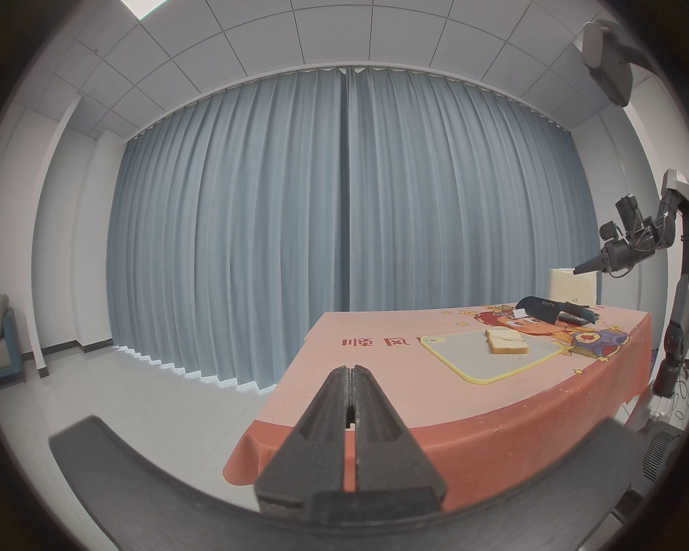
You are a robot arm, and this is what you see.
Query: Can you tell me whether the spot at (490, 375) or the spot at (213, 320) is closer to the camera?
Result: The spot at (490, 375) is in front.
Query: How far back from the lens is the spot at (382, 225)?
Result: That's 45.8 inches.
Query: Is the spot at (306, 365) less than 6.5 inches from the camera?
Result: No
